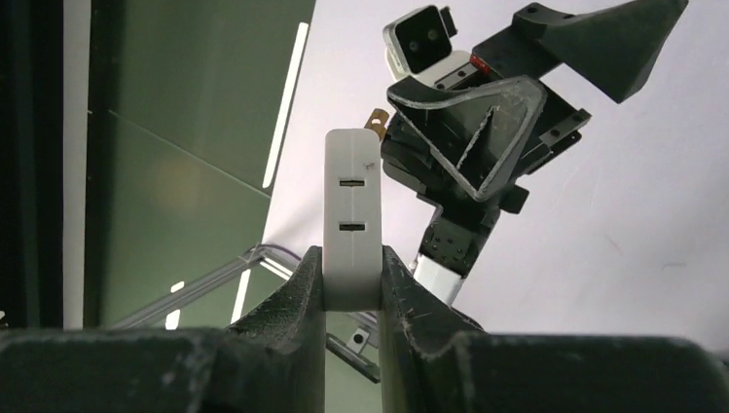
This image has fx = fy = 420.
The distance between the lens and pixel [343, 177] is 4.7 in.
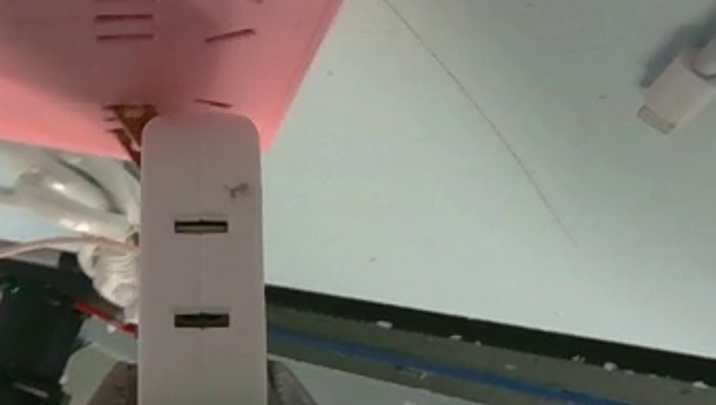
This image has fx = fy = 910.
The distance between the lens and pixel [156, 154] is 5.1 in.
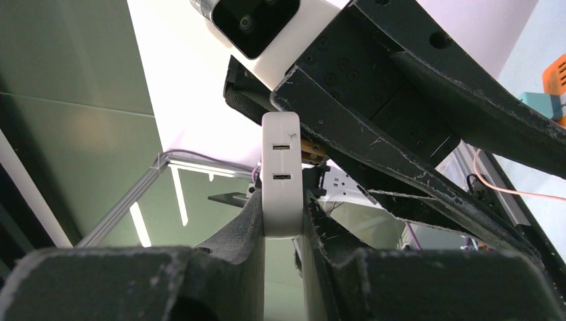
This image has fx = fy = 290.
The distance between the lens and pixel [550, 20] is 19.4 in.
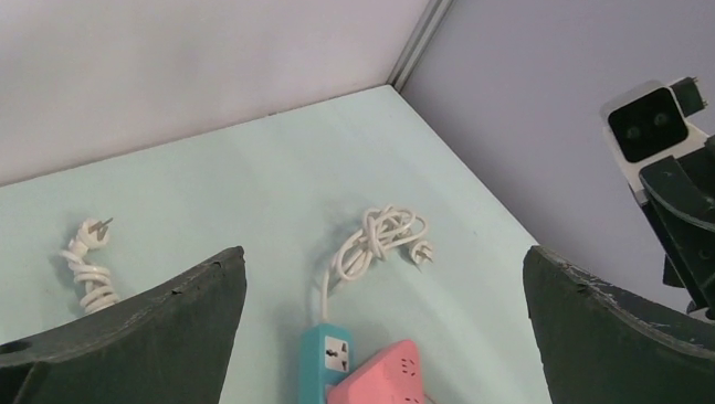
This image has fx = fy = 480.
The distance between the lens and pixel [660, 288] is 28.4 in.
